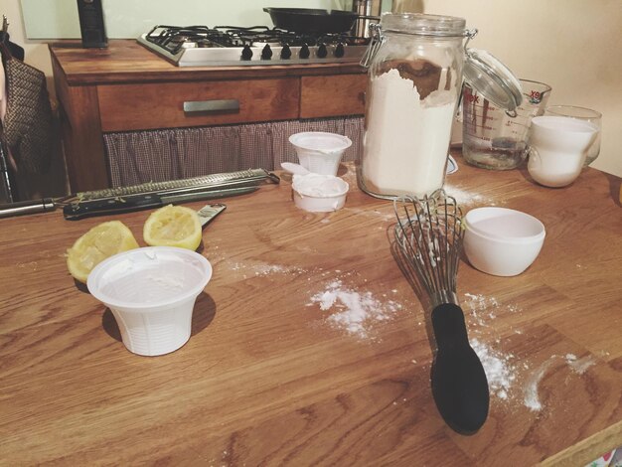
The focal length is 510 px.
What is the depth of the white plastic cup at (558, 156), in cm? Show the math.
Edge pixels: (560, 116), (560, 187)
Physical size: about 13.6 cm
Size in pixels = 187 - 116 = 71 px
Depth = focal length * physical size / size in pixels = 510 * 13.6 / 71 = 97.7 cm
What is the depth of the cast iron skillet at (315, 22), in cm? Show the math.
Edge pixels: (264, 11), (355, 14)
Physical size: about 31.7 cm
Size in pixels = sqrt((355 - 264)^2 + (14 - 11)^2) = 91 px
Depth = focal length * physical size / size in pixels = 510 * 31.7 / 91 = 177.7 cm
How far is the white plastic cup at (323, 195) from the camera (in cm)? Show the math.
Edge pixels: (292, 191), (348, 191)
Physical size: about 9.5 cm
Size in pixels = 348 - 292 = 56 px
Depth = focal length * physical size / size in pixels = 510 * 9.5 / 56 = 86.5 cm
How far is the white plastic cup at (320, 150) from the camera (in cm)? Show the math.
Edge pixels: (289, 142), (352, 142)
Physical size: about 11.4 cm
Size in pixels = 352 - 289 = 63 px
Depth = focal length * physical size / size in pixels = 510 * 11.4 / 63 = 92.3 cm
